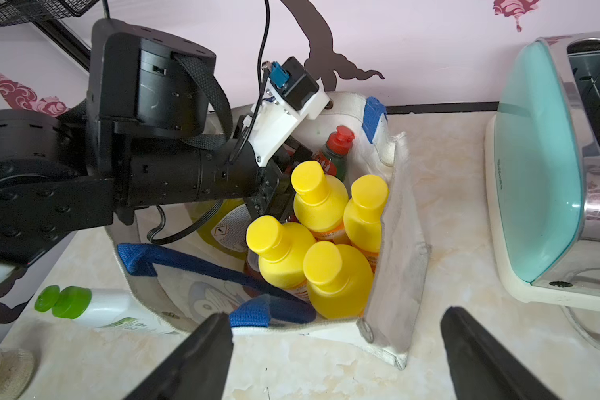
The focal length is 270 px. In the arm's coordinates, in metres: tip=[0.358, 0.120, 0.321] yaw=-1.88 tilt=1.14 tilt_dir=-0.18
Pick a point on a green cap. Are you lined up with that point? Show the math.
Green cap: at (68, 303)
Where the gripper would land if it went straight down: (402, 375)
Offset right in the image ≈ -0.340 m
Offset up in the image ≈ 0.052 m
Image right, in the arm's axes = (cos(yaw), sin(yaw)) = (cos(-1.88), sin(-1.88)) = (-0.304, -0.953)
Image up, in the arm's axes = (-sin(yaw), cos(yaw)) = (0.953, -0.304)
Move = offset right · image right + offset up · image up = -0.340 · (-0.304, -0.953) + 0.052 · (0.953, -0.304) = (0.153, 0.308) m
Target = tip + move = (0.358, 0.120) + (0.153, 0.308) = (0.511, 0.428) m
Length of the move = √(0.153² + 0.308²) = 0.344 m
Lined up (within 0.02 m)? 0.344 ≥ 0.02, so no
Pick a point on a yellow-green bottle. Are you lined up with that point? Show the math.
Yellow-green bottle: at (337, 268)
Where the gripper would land if it went straight down: (402, 375)
Offset right in the image ≈ -0.019 m
Offset up in the image ≈ 0.044 m
Image right, in the arm's axes = (cos(yaw), sin(yaw)) = (cos(-1.88), sin(-1.88)) = (-0.304, -0.953)
Image up, in the arm's axes = (-sin(yaw), cos(yaw)) = (0.953, -0.304)
Move = offset right · image right + offset up · image up = -0.019 · (-0.304, -0.953) + 0.044 · (0.953, -0.304) = (0.048, 0.005) m
Target = tip + move = (0.358, 0.120) + (0.048, 0.005) = (0.406, 0.125) m
Length of the move = √(0.048² + 0.005²) = 0.048 m
Lined up (within 0.02 m)? 0.048 ≥ 0.02, so no
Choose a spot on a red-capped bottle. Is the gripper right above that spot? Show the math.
Red-capped bottle: at (332, 156)
Where the gripper would land if it went straight down: (402, 375)
Offset right in the image ≈ -0.050 m
Offset up in the image ≈ 0.212 m
Image right, in the arm's axes = (cos(yaw), sin(yaw)) = (cos(-1.88), sin(-1.88)) = (-0.304, -0.953)
Image up, in the arm's axes = (-sin(yaw), cos(yaw)) = (0.953, -0.304)
Move = offset right · image right + offset up · image up = -0.050 · (-0.304, -0.953) + 0.212 · (0.953, -0.304) = (0.217, -0.017) m
Target = tip + move = (0.358, 0.120) + (0.217, -0.017) = (0.575, 0.103) m
Length of the move = √(0.217² + (-0.017)²) = 0.218 m
Lined up (within 0.02 m)? 0.218 ≥ 0.02, so no
